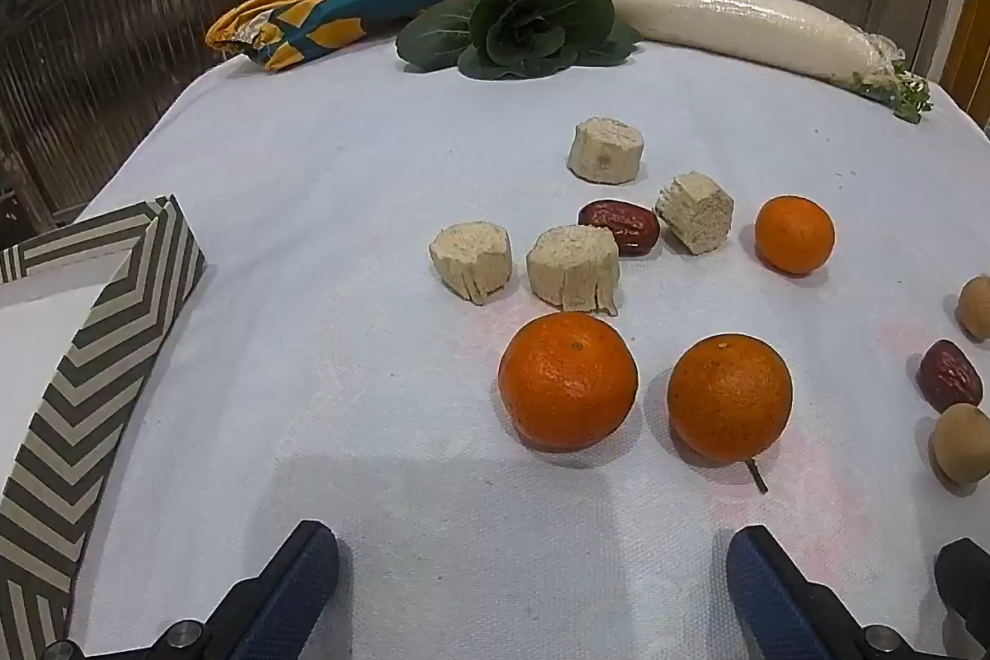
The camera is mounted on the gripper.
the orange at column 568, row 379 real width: 1.3 inches
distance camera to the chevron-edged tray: 5.4 inches
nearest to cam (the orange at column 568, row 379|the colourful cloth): the orange
